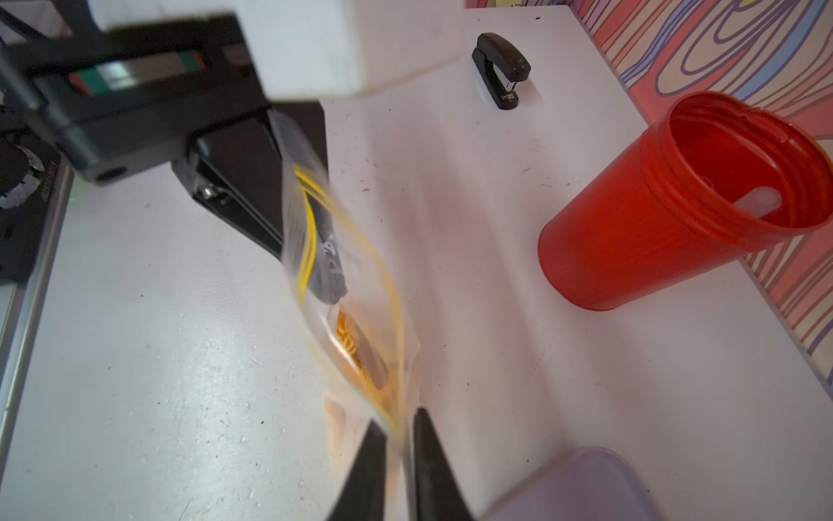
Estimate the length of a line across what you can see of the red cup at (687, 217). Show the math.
Real size ≈ 10.2 cm
Edge pixels: (651, 125), (708, 270)
Apparent size = sqrt((708 - 651)^2 + (270 - 125)^2) = 156 px
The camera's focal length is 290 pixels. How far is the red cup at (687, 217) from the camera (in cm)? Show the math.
Depth = focal length * real size / apparent size = 290 * 10.2 / 156 = 19.0 cm
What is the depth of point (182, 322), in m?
0.255
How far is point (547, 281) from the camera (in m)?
0.312
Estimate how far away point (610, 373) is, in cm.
28.4
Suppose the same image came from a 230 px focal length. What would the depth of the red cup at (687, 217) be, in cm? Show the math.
Depth = focal length * real size / apparent size = 230 * 10.2 / 156 = 15.0 cm
